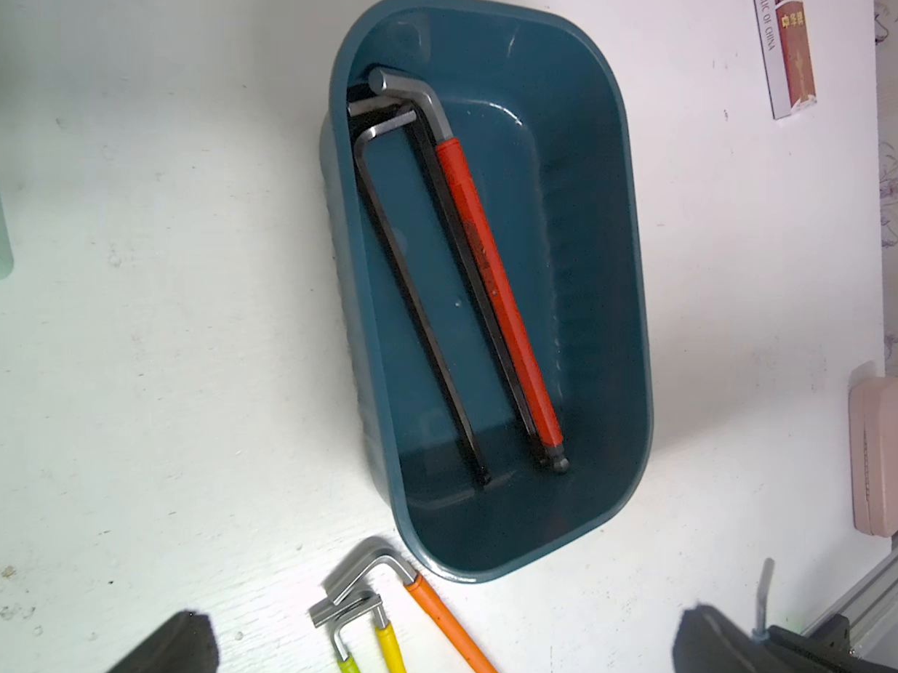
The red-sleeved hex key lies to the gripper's right.
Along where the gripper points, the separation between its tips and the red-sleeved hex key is 209 millimetres.
